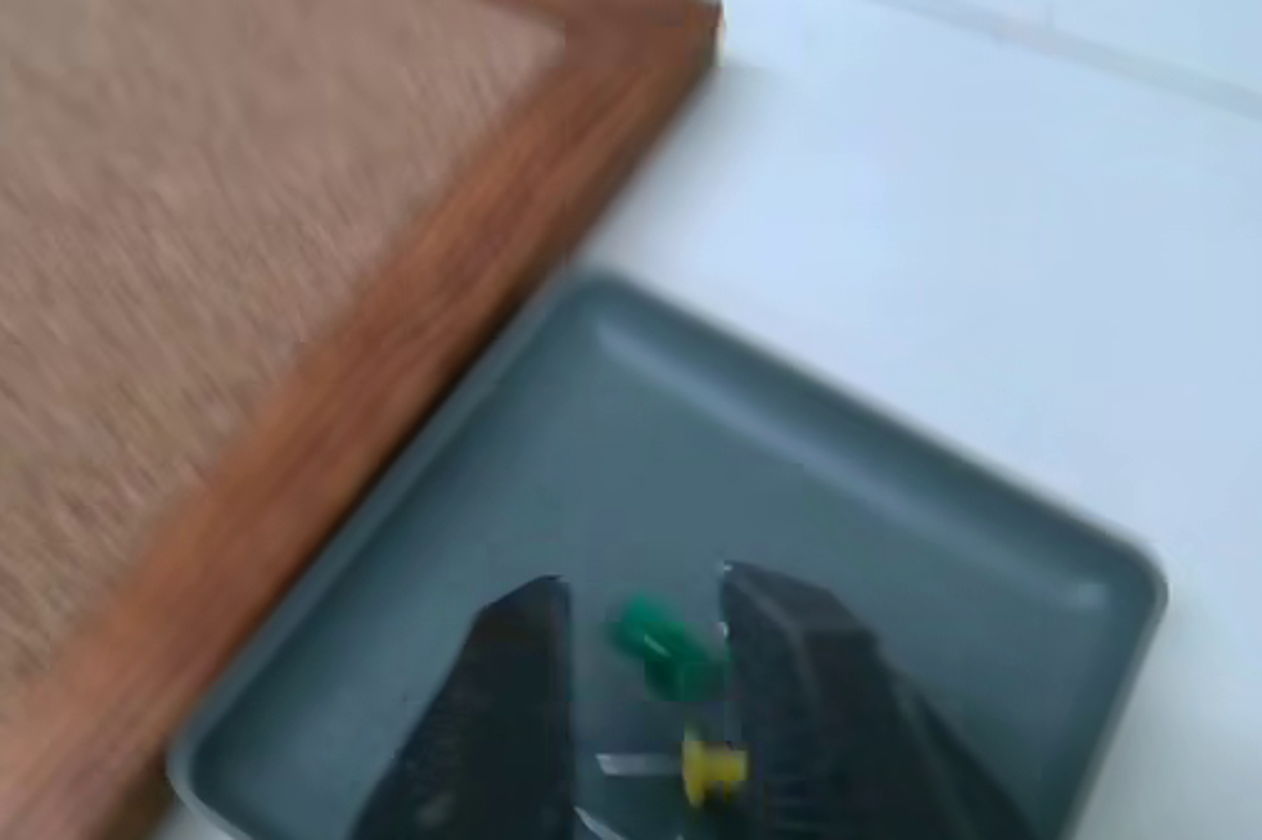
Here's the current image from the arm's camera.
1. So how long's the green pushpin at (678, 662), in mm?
~16 mm.
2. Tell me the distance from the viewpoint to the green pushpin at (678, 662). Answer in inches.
~4.9 in.
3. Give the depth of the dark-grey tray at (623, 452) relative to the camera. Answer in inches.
~5.5 in.
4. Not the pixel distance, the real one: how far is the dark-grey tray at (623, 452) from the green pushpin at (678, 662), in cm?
~3.2 cm.
